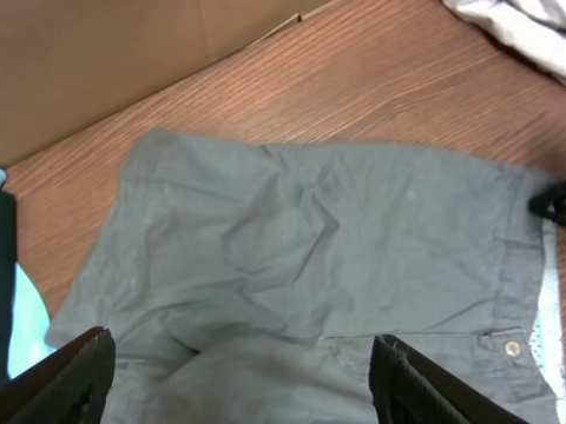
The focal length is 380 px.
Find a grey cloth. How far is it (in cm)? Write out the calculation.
Pixel: (281, 252)
Opposite edges: (78, 275), (540, 278)
Size in pixels = √((540 − 78)² + (278 − 275)²) = 462 px
True size ≈ 51.6 cm
Depth = focal length × true size ÷ size in pixels = 380 × 51.6 ÷ 462 = 42.4 cm
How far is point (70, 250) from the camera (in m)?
0.447
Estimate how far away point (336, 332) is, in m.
0.412
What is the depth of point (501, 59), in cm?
47.7
